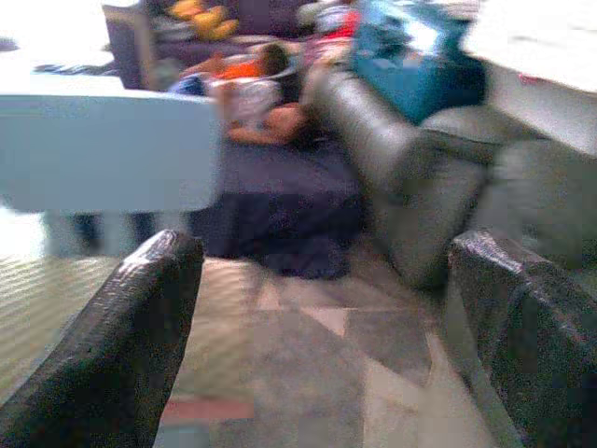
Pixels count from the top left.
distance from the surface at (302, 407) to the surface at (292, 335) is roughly 18.6 cm
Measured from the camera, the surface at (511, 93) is 83.8 cm away.
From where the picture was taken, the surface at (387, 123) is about 108.3 cm away.
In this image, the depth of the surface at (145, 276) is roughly 7.1 cm.
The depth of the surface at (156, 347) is 7.2 cm.
